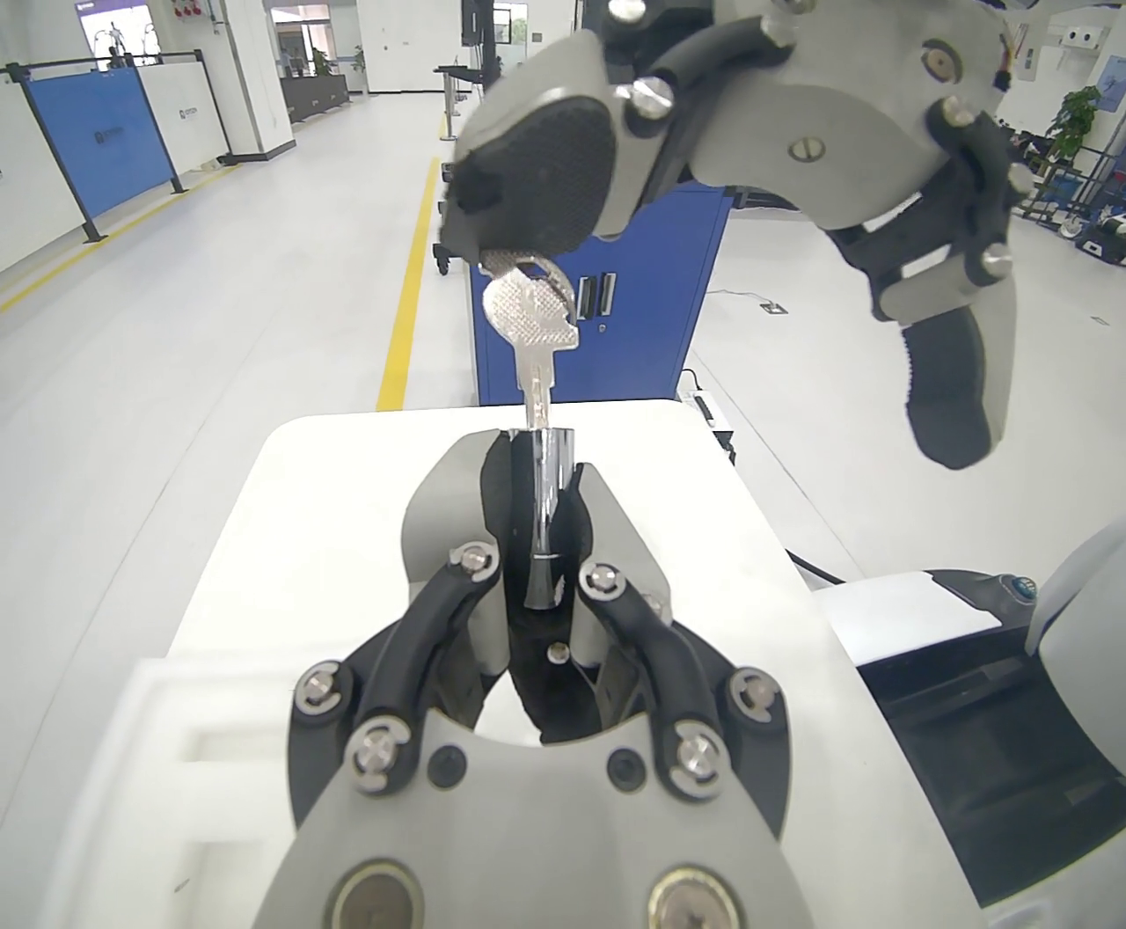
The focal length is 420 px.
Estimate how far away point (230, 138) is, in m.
4.434
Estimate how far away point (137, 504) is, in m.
1.201
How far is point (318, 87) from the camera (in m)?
5.388
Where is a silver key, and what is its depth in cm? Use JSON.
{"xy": [530, 310], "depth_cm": 11.1}
